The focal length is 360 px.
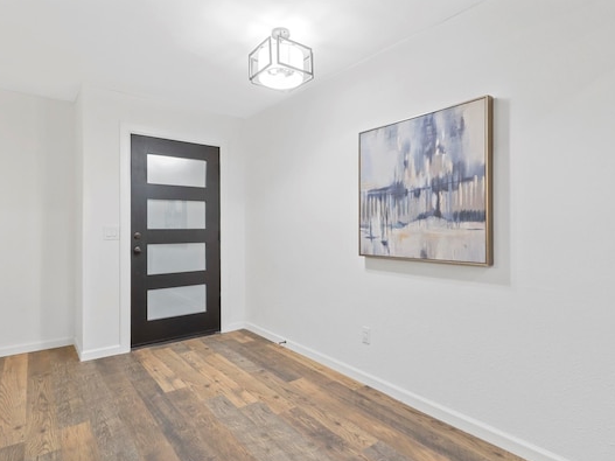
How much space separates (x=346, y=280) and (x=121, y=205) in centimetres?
217

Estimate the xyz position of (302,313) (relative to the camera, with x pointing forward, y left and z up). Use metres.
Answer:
(3.27, 0.04, -0.76)

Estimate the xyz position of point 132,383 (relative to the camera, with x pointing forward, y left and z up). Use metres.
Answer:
(2.63, 1.31, -1.14)

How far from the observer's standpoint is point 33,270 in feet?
11.1

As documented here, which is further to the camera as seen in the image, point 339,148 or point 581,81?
point 339,148

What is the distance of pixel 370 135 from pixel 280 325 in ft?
6.66

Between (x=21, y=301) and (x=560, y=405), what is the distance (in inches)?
167

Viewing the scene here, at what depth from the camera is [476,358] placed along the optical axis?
2.01 m

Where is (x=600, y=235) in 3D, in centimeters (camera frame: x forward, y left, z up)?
(158, -128, -2)

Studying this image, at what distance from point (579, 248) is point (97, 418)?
2787mm

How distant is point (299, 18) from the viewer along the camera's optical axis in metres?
2.13

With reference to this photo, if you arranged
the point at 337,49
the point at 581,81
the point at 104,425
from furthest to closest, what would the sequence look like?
the point at 337,49, the point at 104,425, the point at 581,81

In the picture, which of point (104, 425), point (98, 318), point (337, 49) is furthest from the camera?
point (98, 318)

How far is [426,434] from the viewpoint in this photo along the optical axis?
6.52 feet

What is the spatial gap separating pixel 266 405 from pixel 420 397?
3.27 feet

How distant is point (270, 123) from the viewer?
3.72 metres

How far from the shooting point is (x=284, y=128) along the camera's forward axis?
138 inches

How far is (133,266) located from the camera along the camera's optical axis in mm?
3395

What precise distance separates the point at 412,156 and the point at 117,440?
7.81 ft

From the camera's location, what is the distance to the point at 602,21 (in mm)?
1593

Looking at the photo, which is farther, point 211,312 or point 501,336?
point 211,312

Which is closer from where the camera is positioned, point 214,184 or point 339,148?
point 339,148

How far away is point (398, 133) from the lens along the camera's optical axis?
2.36 m
